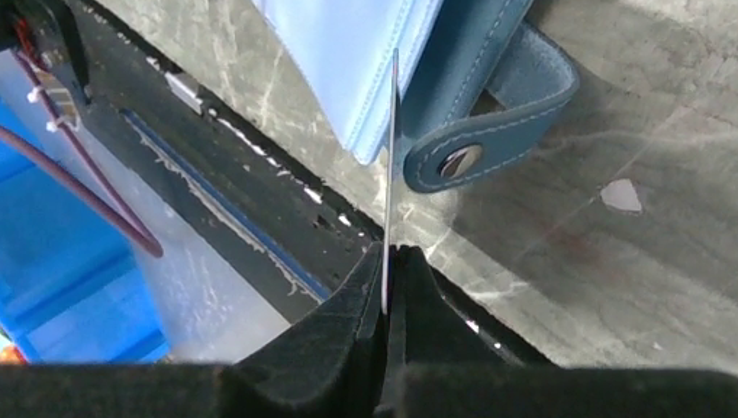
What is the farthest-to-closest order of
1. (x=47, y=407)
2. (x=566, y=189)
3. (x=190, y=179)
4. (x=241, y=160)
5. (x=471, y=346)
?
1. (x=190, y=179)
2. (x=241, y=160)
3. (x=566, y=189)
4. (x=471, y=346)
5. (x=47, y=407)

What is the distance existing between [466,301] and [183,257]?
11.49 inches

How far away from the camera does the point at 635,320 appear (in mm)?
155

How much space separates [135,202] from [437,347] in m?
0.426

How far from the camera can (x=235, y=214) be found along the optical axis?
32.6 centimetres

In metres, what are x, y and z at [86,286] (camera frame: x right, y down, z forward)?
(-0.238, 0.065, 0.556)

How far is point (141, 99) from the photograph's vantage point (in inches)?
13.95

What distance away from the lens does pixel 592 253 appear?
0.505ft

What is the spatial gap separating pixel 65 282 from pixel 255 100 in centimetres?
37.4

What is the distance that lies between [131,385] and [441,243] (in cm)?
17.3

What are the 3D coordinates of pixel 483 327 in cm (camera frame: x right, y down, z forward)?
(3.9, 4.0, 21.2)

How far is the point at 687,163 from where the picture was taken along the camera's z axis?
0.120m

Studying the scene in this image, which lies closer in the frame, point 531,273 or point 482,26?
point 482,26

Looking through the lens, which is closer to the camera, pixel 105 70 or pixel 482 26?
pixel 482 26

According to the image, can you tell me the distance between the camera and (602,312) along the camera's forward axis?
163mm

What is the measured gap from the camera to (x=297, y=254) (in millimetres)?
297

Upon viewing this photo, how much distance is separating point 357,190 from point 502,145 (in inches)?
4.28

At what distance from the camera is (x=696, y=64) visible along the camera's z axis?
0.355ft

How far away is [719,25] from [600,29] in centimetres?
2.3

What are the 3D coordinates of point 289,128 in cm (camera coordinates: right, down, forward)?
(-3.0, -3.1, 24.2)

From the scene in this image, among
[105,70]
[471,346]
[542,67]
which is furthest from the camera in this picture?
[105,70]

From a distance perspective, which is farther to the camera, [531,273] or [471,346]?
[531,273]

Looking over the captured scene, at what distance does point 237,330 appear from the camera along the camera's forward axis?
0.451m
